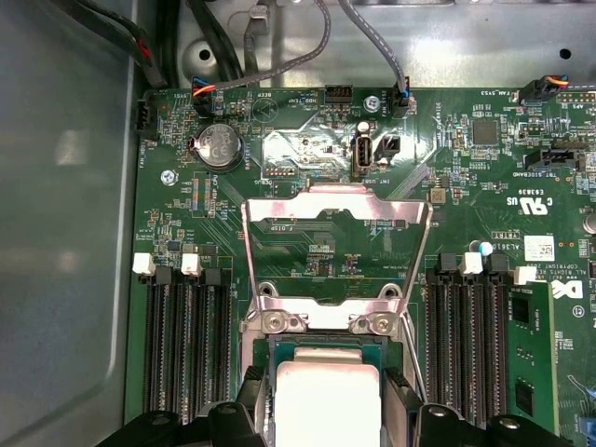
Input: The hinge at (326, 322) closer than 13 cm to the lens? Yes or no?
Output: no
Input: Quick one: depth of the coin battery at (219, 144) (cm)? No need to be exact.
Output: 17 cm
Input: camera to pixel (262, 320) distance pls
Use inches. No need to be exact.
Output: 6 in
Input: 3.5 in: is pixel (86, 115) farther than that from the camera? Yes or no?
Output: yes
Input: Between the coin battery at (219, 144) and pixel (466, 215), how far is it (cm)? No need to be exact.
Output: 12 cm
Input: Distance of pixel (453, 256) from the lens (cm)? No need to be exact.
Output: 15 cm
